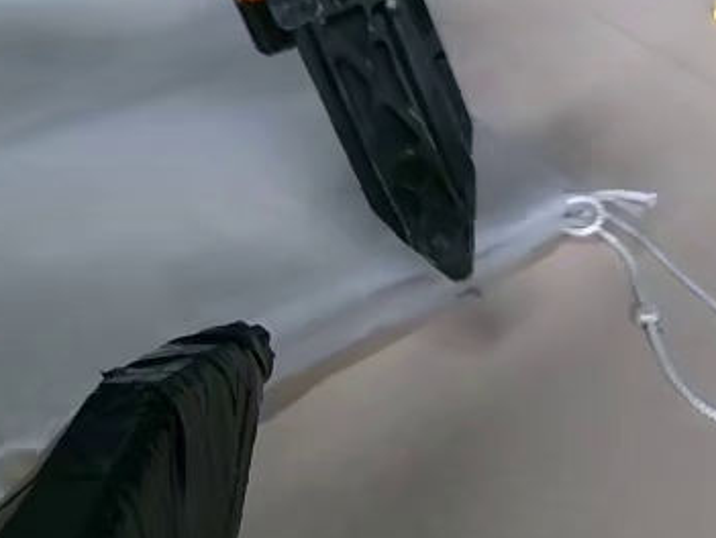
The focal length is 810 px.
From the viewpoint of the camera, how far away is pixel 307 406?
0.685 feet

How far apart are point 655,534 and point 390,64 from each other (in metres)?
0.137

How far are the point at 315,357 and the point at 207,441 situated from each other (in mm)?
136

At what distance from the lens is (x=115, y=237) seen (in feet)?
0.800

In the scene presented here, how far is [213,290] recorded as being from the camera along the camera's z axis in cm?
23.3

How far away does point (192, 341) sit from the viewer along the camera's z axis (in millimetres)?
99

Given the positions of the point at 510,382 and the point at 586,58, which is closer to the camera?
the point at 510,382

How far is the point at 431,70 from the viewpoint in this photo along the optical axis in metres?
0.212

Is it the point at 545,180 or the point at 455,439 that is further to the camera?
the point at 545,180

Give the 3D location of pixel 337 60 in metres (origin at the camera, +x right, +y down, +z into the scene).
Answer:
(-0.005, -0.054, 0.210)

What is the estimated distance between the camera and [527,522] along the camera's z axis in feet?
0.625

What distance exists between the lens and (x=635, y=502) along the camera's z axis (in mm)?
198

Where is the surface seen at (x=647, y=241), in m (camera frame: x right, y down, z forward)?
(0.103, -0.010, 0.275)

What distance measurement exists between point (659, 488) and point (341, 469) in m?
0.083

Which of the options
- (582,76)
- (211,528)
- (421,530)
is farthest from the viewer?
(582,76)

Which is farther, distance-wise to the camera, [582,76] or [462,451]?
[582,76]

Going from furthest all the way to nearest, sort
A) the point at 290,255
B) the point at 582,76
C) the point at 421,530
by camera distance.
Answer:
the point at 582,76 > the point at 290,255 > the point at 421,530

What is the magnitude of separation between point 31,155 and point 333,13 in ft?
0.385

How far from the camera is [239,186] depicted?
0.267 meters

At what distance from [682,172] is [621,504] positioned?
163mm

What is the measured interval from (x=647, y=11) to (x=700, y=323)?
232 mm

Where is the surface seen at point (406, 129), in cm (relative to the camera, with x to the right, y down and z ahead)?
(1.3, -3.7, 21.3)

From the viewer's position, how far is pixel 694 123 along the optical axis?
1.118 ft
